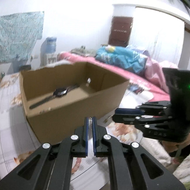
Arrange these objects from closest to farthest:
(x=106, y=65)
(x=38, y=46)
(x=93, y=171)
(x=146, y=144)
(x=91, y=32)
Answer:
(x=93, y=171)
(x=146, y=144)
(x=106, y=65)
(x=38, y=46)
(x=91, y=32)

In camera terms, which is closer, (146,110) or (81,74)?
(146,110)

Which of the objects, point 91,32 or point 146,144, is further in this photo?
point 91,32

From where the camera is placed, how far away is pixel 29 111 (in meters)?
0.226

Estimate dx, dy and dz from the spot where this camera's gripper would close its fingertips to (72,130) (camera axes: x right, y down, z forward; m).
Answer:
(-0.041, 0.040, 0.057)

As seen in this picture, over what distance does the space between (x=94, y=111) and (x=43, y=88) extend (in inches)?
8.62

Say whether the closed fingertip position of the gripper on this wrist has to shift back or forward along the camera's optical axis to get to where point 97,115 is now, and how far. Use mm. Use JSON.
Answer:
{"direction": "forward", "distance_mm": 105}

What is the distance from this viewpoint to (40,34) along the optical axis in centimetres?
135.3

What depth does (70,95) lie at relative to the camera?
335mm

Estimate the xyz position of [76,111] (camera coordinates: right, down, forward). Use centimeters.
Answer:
(-3.3, 2.9, 15.6)

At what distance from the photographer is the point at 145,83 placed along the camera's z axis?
552 millimetres

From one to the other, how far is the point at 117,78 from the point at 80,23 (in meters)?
2.425

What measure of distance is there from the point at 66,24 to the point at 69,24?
91 mm

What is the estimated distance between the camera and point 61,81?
0.342 m

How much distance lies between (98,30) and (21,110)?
2.998 meters

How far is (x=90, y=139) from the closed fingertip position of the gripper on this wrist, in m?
0.102

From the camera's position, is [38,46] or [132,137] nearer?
[132,137]

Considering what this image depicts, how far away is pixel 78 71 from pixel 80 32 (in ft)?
7.444

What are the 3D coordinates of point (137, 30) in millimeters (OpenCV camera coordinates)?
(1357, -2033, 2052)

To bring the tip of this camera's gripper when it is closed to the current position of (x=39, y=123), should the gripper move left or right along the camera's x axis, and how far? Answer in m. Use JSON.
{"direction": "left", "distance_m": 0.072}

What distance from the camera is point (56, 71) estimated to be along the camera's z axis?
0.995ft

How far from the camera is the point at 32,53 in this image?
1.469m

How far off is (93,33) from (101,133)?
2900 millimetres

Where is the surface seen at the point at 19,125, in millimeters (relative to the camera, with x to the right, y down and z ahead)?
(-203, 82, 171)

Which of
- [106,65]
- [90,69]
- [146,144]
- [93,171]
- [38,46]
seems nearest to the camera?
[93,171]

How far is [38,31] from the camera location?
1278 millimetres

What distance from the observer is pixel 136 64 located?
0.688 meters
